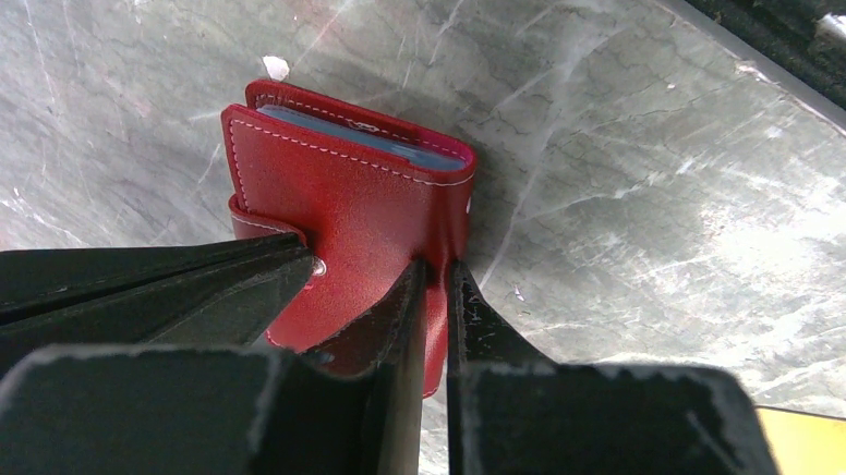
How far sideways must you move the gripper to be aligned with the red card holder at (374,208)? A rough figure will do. Left 2 centimetres.
